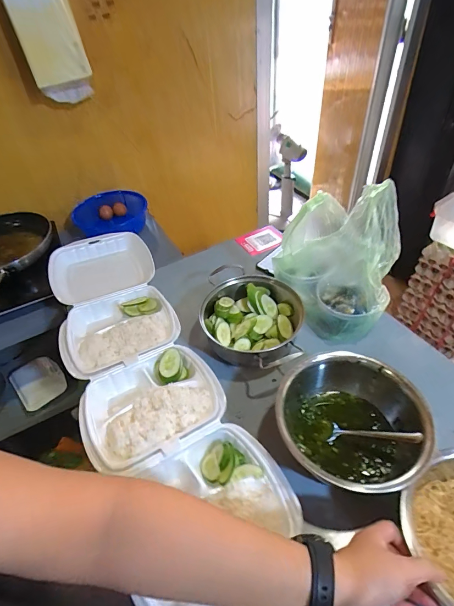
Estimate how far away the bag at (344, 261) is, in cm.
68.5
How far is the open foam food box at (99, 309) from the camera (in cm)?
77.7
